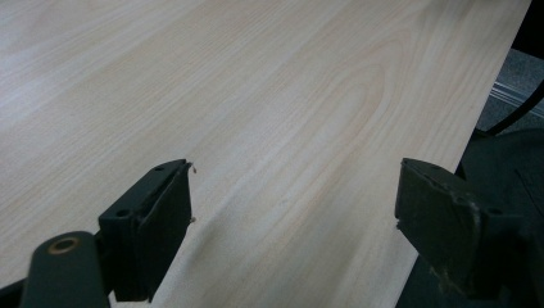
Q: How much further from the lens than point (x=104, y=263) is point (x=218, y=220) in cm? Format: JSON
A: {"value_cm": 5.5}
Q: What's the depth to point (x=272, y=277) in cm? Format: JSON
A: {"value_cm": 10.5}
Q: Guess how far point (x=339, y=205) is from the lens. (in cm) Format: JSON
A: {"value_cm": 12.2}
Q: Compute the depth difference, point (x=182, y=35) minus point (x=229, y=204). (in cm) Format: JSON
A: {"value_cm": 5.8}
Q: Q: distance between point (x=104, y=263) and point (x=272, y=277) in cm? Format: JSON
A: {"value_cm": 6.2}
